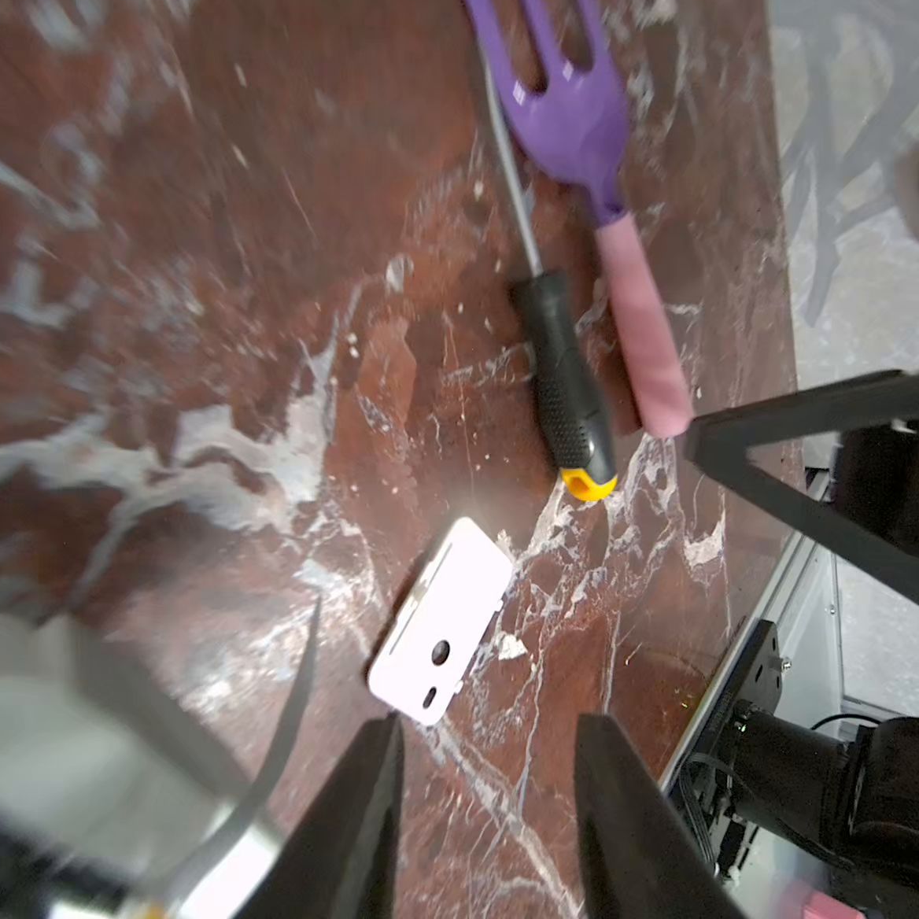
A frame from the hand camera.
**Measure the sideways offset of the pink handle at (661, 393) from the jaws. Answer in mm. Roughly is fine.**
Right: 83 mm

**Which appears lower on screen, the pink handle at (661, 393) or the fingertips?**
The fingertips

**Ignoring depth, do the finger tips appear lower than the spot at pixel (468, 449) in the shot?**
Yes

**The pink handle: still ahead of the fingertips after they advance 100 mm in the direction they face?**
Yes

